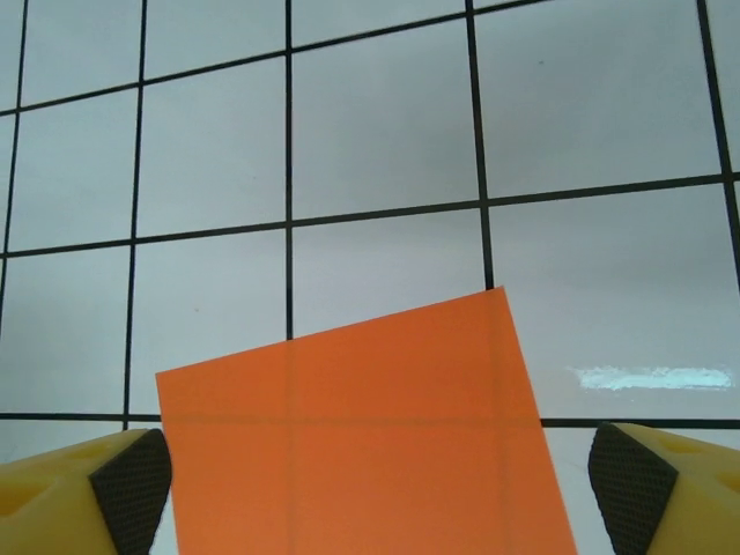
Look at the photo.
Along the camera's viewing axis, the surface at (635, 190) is 0.20 meters out.
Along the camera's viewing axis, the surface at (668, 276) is 0.19 meters out.
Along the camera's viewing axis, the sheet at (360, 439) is 0.22 meters out.
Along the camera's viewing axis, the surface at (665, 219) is 0.19 meters out.
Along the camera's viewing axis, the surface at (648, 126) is 0.20 meters out.
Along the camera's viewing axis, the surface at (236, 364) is 0.24 meters out.
